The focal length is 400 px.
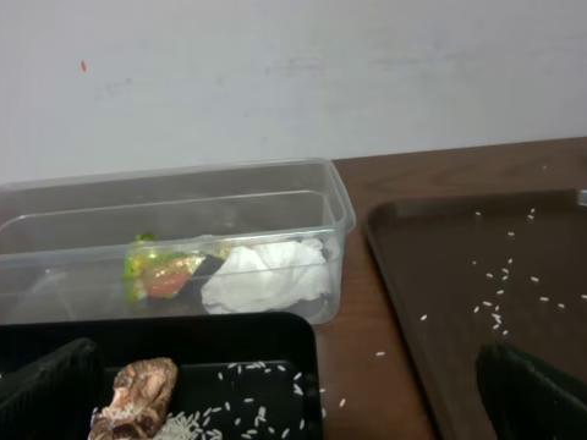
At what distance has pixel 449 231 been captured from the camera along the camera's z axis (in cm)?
42.8

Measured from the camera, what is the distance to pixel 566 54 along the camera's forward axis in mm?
581

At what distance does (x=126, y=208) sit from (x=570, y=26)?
642 mm

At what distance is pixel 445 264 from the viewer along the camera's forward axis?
379 mm

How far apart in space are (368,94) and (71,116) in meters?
0.425

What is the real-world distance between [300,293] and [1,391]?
24.7cm

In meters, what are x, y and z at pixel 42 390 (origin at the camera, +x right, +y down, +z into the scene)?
(-0.046, 0.032, 0.073)

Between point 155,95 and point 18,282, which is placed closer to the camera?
point 18,282

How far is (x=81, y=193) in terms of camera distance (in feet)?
1.239

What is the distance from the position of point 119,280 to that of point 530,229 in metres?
0.403

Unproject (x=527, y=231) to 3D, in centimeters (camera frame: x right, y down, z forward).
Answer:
(24.9, 1.2, 42.0)

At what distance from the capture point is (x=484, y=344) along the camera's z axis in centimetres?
29.6

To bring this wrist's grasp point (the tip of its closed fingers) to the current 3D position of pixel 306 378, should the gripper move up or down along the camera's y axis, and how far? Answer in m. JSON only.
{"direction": "down", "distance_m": 0.077}

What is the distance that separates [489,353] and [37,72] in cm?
62.2

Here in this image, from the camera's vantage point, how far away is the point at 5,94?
53.3cm

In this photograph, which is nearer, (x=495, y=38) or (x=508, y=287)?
(x=508, y=287)

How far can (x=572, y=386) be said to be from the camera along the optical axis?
0.069 m

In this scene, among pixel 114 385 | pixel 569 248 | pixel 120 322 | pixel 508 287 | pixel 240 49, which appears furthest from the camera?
pixel 240 49

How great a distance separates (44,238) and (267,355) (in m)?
0.261

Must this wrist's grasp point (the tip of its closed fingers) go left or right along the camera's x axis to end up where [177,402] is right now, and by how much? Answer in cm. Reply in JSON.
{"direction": "left", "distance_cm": 7.7}

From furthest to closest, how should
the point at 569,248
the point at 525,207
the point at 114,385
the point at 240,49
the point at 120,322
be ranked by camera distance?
the point at 240,49 → the point at 525,207 → the point at 569,248 → the point at 120,322 → the point at 114,385

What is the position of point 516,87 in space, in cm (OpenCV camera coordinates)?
(33.8, -20.1, 59.8)

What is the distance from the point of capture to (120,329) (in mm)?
283

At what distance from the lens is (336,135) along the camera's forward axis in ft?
1.988

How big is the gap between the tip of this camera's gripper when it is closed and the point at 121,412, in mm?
202

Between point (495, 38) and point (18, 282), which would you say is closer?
point (18, 282)

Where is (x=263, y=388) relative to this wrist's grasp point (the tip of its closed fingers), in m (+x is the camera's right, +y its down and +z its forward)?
(-0.020, 0.082, 0.178)
